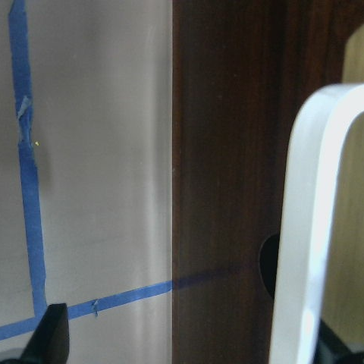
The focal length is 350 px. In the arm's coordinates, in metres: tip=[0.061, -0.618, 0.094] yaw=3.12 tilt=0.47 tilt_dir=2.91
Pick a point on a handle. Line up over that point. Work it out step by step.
Handle: at (311, 228)
Going straight down, the gripper lands at: (102, 240)
Error right in the picture ≈ 0.021 m
Error up in the picture ≈ 0.050 m
Picture right, in the arm's axes = (cos(yaw), sin(yaw)) = (cos(3.12), sin(3.12)) = (-1.000, 0.022)
Picture up, in the arm's axes = (-sin(yaw), cos(yaw)) = (-0.022, -1.000)
Move = error right * picture right + error up * picture up = 0.021 * (-1.000, 0.022) + 0.050 * (-0.022, -1.000) = (-0.022, -0.050) m
New position = tip + move = (0.061, -0.618) + (-0.022, -0.050) = (0.039, -0.668) m
Length of the move = sqrt((-0.022)^2 + (-0.050)^2) = 0.055 m
Already lined up (within 0.02 m)? 0.055 >= 0.02, so no
